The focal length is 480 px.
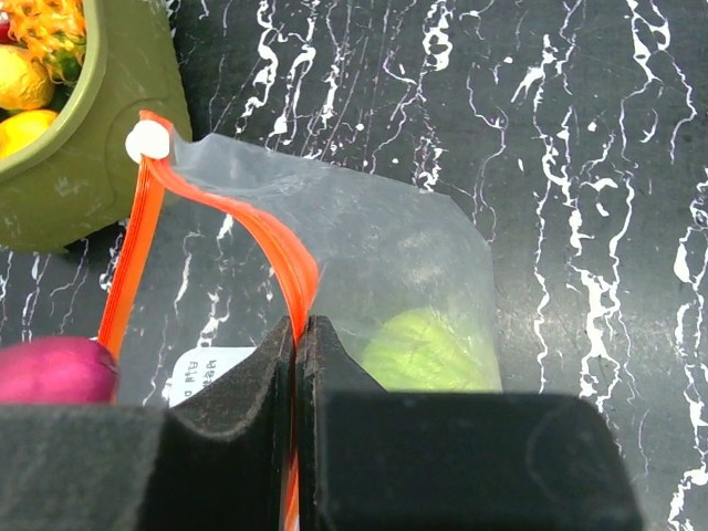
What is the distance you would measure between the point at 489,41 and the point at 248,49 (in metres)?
0.24

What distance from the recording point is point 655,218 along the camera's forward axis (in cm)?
35.9

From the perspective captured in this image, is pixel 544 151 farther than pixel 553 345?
Yes

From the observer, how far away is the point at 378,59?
447mm

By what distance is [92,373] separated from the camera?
0.12 metres

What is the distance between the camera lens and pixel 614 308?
0.35 m

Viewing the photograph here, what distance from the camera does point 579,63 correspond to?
1.302ft

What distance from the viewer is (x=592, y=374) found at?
348 millimetres

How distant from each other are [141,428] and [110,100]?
371 millimetres

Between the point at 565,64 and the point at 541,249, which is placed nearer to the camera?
the point at 541,249

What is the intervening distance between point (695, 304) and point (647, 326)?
33 mm

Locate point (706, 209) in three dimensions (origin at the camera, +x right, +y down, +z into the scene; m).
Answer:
(0.248, -0.039, 0.351)

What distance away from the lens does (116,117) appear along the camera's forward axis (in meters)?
0.35

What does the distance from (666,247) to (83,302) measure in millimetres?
524

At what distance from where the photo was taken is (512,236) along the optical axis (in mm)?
383

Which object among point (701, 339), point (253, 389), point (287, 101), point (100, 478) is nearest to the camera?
point (100, 478)

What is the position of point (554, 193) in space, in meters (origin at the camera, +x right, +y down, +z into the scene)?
(0.155, -0.056, 0.381)

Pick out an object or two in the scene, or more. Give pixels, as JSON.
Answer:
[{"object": "zipper", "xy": [268, 235]}, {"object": "green cabbage", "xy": [426, 352]}]
